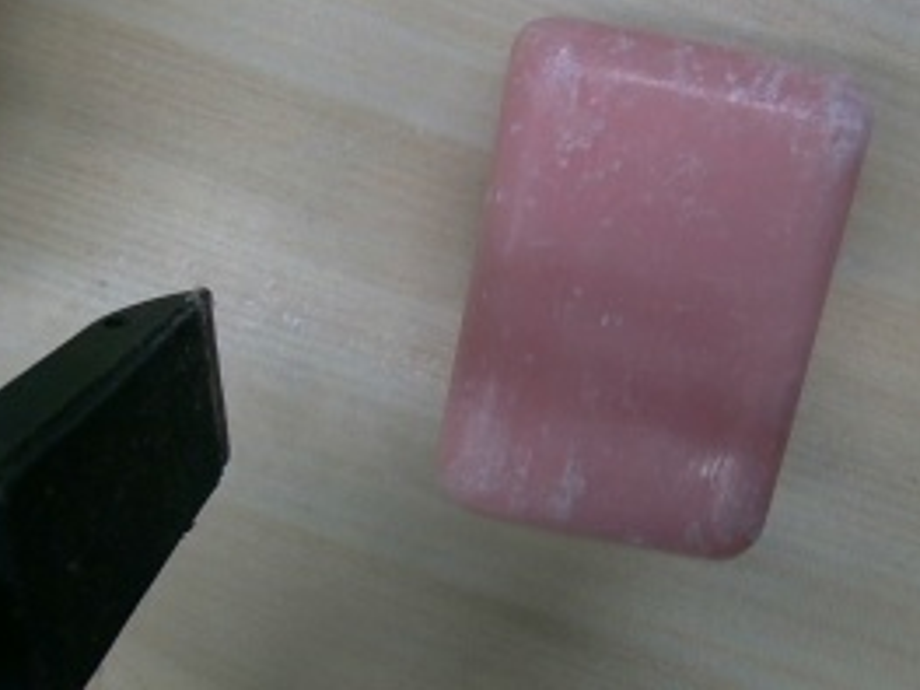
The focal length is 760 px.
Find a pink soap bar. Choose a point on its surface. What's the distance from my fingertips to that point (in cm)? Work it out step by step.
Where the fingertips would meet: at (583, 313), depth ≈ 11.2 cm
Pink soap bar: at (652, 306), depth ≈ 10.9 cm
Ahead = object depth − fingertip depth = 10.9 − 11.2 = -0.3 cm
Right of the fingertips ≈ 1.0 cm
Down from the fingertips ≈ -0.1 cm
Straight-line distance = √(ahead² + right² + down²) = √((-0.3)² + 1.0² + (-0.1)²) = 1.0 cm
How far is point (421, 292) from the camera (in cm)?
14.1
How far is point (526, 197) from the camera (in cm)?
10.7
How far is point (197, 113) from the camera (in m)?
0.137
